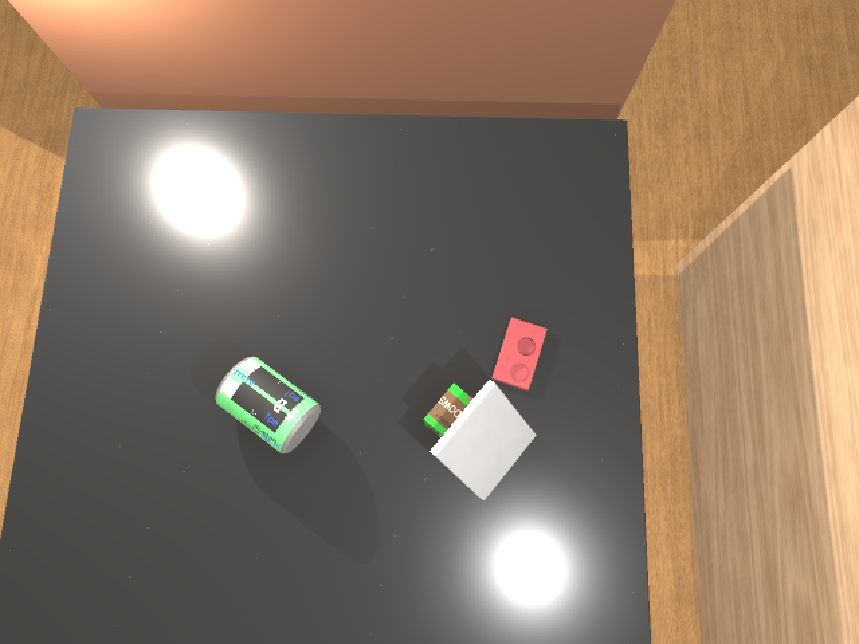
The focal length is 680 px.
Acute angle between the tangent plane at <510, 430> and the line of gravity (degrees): 38°
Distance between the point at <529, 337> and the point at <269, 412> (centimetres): 34.2 centimetres
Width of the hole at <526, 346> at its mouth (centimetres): 2.4 centimetres
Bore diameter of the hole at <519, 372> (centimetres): 2.4 centimetres
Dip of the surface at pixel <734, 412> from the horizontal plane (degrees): 90°
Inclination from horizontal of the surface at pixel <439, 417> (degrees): 1°
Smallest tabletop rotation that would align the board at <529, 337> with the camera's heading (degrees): 20°
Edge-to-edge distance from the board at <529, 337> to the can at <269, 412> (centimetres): 22.1 centimetres
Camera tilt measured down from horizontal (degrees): 76°
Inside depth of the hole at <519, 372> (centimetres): 0.4 centimetres
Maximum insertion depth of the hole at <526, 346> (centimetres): 0.8 centimetres
